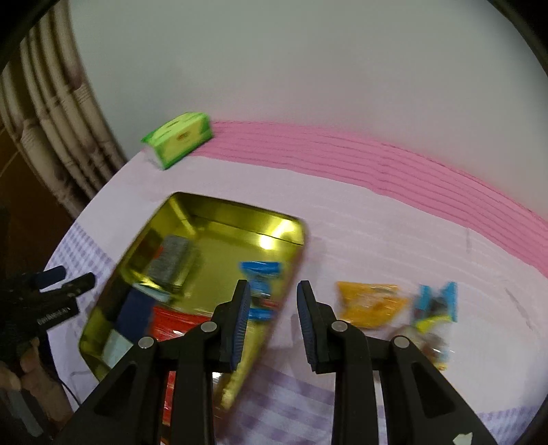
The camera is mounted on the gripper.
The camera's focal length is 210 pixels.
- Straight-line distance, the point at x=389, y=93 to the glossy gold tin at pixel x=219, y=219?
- Around 33.7 centimeters.
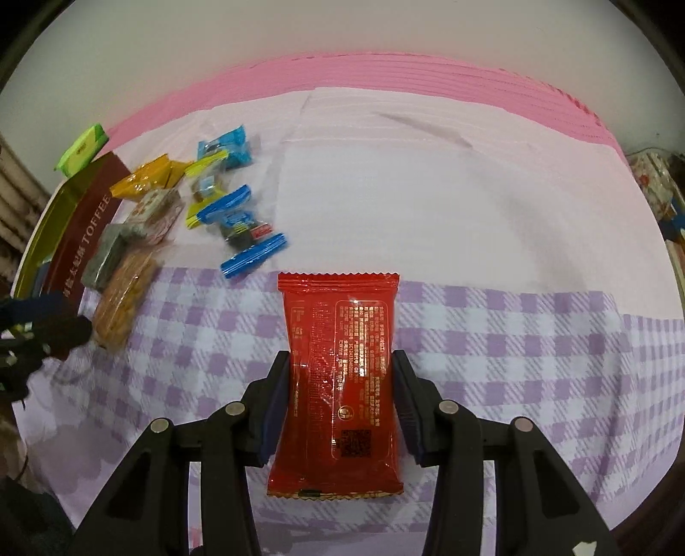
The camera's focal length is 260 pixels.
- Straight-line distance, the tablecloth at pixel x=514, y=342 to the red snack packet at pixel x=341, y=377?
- Around 9.7 centimeters.
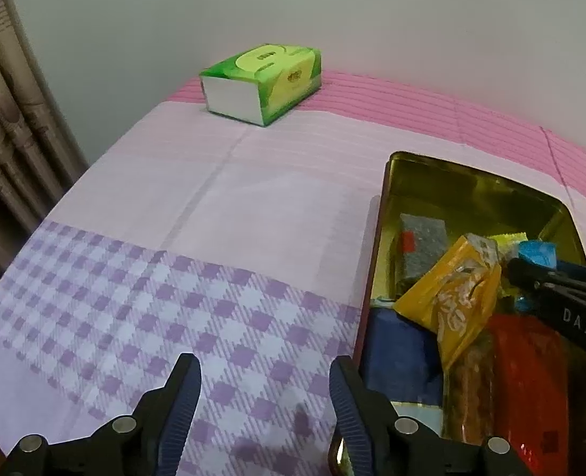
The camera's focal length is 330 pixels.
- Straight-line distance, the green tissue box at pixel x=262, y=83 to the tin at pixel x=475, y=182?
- Around 23.5 centimeters.
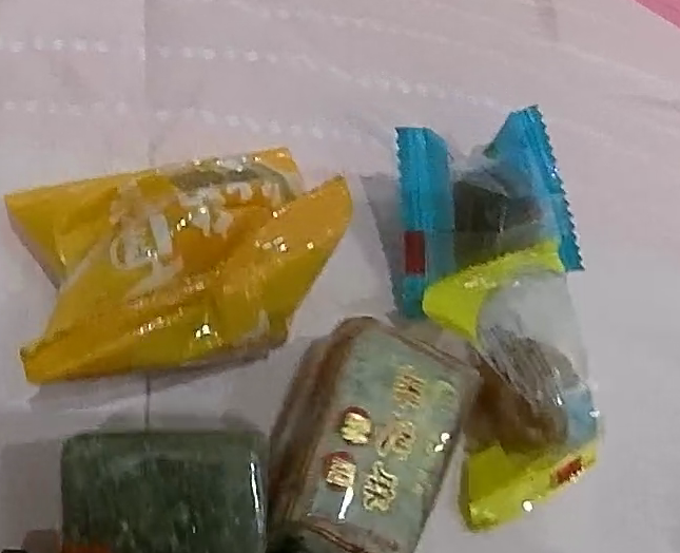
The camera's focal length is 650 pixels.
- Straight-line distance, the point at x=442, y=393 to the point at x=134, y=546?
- Around 6.6 centimeters.
